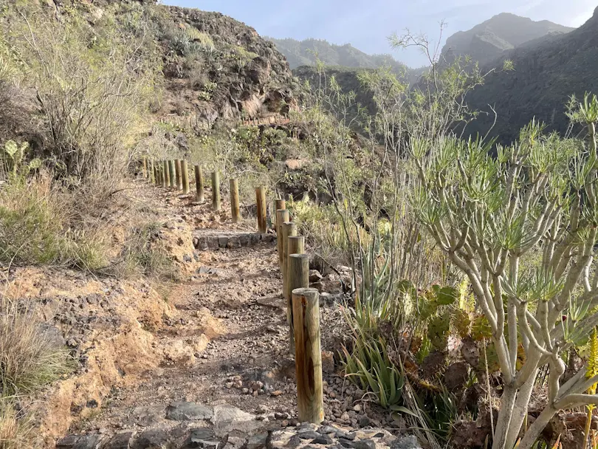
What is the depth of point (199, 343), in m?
3.512
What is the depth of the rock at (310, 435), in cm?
199.8
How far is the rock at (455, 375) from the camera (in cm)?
236.5
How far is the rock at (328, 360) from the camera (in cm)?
301.2
